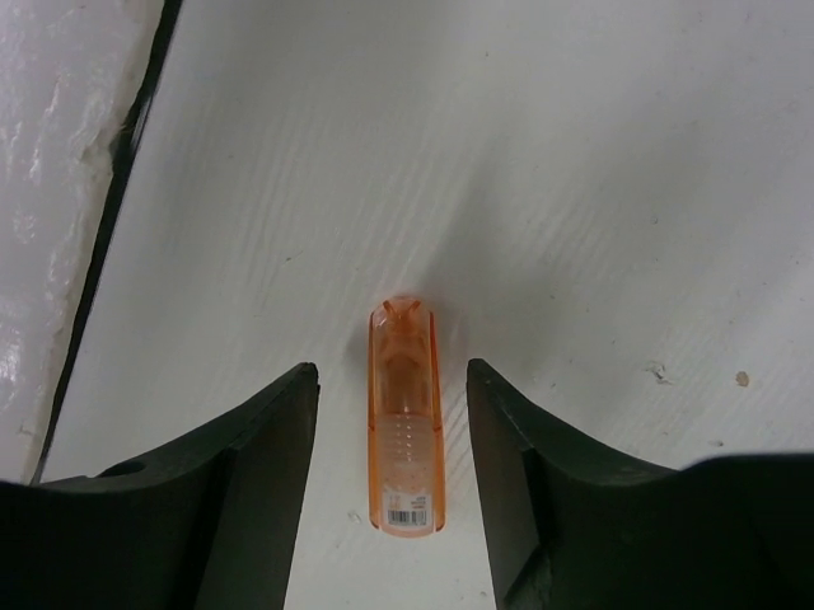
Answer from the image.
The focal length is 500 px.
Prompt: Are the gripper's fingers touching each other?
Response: No, they're apart.

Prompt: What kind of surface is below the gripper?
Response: It is a flat, whitish surface with a few small specks and marks.

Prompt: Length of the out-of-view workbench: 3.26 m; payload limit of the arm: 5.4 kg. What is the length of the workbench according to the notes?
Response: The notes give the workbench's length as 3.26 m.

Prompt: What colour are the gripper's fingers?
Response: Black.

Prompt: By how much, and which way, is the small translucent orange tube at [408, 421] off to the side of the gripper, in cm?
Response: I'd say 0.5 cm right.

